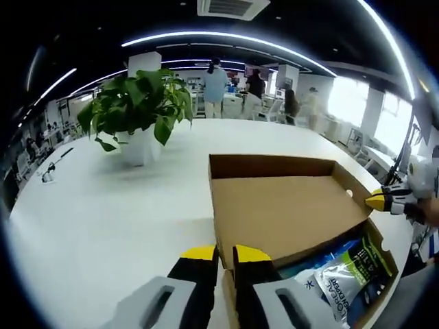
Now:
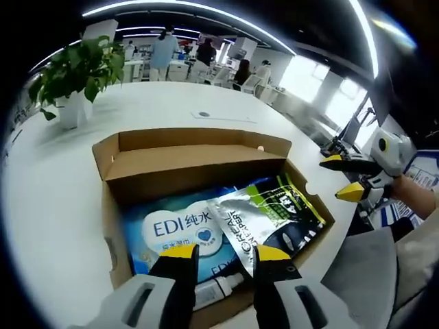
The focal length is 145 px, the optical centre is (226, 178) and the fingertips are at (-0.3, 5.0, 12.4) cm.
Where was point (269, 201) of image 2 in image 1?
[356, 263]
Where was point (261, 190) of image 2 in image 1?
[351, 254]
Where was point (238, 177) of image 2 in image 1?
[335, 243]
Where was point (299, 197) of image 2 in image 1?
[376, 254]
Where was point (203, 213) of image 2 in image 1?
[308, 282]
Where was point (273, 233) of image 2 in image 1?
[358, 293]
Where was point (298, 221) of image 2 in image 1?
[375, 278]
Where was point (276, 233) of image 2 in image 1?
[361, 293]
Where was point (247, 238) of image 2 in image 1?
[341, 300]
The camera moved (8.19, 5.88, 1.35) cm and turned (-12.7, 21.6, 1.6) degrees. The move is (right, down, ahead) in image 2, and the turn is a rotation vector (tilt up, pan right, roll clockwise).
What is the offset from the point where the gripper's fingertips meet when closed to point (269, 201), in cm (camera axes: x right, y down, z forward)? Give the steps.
Match in image 1: (356, 263)
Lens distortion: too large to triangulate
Depth ≈ 20.4 cm
Right of the camera ≈ 6.3 cm
Down from the camera ≈ 3.3 cm
From the fingertips = (right, down, depth) − fingertips = (6.3, 3.3, 20.4) − (-0.3, 5.0, 12.4) = (6.6, -1.7, 8.0) cm
Would closing now pinch that exact spot? no
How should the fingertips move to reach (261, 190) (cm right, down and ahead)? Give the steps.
Match in image 1: (351, 254)
Lens distortion: too large to triangulate
Depth ≈ 21.5 cm
Right of the camera ≈ 5.4 cm
Down from the camera ≈ 1.7 cm
From the fingertips = (right, down, depth) − fingertips = (5.4, 1.7, 21.5) − (-0.3, 5.0, 12.4) = (5.7, -3.3, 9.1) cm
Would closing now pinch that exact spot? no
